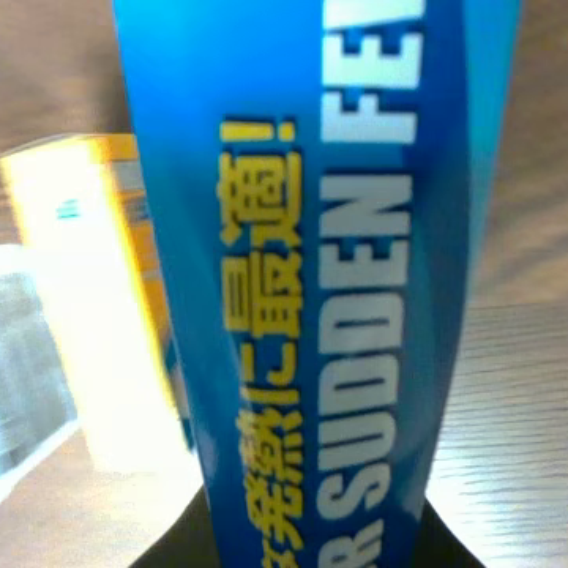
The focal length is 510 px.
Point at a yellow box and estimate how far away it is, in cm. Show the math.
Position in the image: (70, 174)
Opposite edges: (61, 136), (156, 468)
Apparent size = √((156 − 61)² + (468 − 136)²) = 345 px
True size ≈ 14.5 cm
Depth = focal length × true size ÷ apparent size = 510 × 14.5 ÷ 345 = 21.4 cm
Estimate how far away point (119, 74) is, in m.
0.244
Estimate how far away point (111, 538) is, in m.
0.323
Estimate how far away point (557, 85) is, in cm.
20.3
